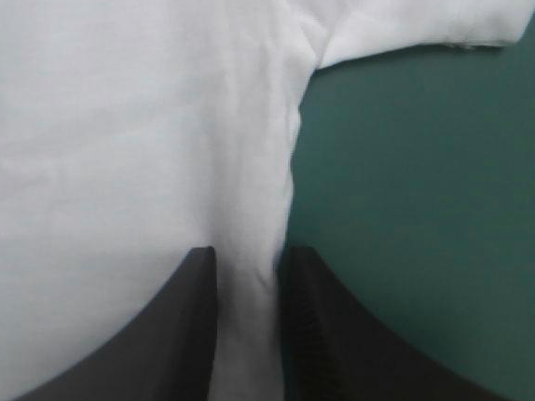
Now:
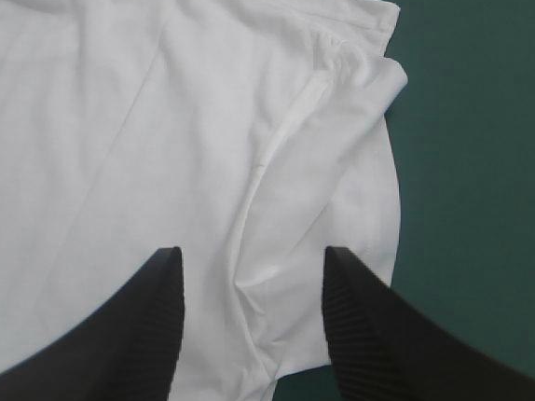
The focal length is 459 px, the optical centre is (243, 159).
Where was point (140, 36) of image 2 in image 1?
out of view
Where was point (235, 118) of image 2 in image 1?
out of view
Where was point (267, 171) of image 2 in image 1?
out of view
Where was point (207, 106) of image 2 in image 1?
out of view
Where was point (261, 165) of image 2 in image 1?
out of view
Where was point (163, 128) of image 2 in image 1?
out of view
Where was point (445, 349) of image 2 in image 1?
on the gripper
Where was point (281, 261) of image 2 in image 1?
out of view
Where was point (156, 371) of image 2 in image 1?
on the gripper
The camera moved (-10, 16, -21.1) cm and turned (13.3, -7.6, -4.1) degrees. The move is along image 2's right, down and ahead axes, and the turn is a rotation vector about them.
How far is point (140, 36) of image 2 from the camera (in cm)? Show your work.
Same point in image 1: out of view, so can't triangulate
Estimated depth ~ 35.0 cm
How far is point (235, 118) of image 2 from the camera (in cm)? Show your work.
Same point in image 1: out of view, so can't triangulate
Estimated depth ~ 31.7 cm
